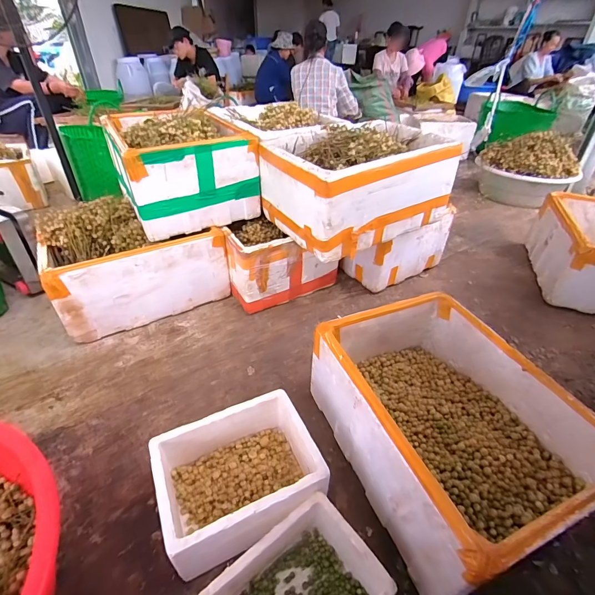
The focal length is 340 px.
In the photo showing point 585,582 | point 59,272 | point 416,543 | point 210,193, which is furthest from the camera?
point 210,193

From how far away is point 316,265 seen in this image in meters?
1.340

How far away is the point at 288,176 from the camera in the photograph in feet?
3.517

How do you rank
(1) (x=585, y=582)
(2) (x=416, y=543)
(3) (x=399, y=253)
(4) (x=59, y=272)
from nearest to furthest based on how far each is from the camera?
(2) (x=416, y=543) → (1) (x=585, y=582) → (4) (x=59, y=272) → (3) (x=399, y=253)

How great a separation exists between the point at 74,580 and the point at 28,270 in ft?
3.505

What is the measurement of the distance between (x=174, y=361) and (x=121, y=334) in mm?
243

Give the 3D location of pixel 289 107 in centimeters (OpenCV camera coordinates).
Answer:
(-3.4, -80.3, 146.0)

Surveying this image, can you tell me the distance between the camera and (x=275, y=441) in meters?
0.915

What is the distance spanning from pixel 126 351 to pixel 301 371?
1.958 ft

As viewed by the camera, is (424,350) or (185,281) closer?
(424,350)

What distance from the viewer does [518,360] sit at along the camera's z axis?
0.840 m

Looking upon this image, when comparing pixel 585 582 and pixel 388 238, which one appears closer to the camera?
pixel 585 582

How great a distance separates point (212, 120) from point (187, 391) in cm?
100.3

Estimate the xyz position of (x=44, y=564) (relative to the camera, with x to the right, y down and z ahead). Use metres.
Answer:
(-0.404, 0.425, 0.549)

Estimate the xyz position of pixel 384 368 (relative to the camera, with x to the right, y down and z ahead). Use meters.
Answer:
(0.260, 0.212, 1.033)

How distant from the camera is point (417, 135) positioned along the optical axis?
1271 millimetres

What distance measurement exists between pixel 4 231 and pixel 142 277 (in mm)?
544

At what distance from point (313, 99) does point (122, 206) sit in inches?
59.76

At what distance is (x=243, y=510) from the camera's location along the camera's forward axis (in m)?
0.682

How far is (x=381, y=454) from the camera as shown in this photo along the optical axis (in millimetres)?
713

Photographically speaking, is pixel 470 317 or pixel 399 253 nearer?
pixel 470 317

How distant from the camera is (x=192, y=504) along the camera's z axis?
2.608 feet

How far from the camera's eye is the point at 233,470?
0.830 m
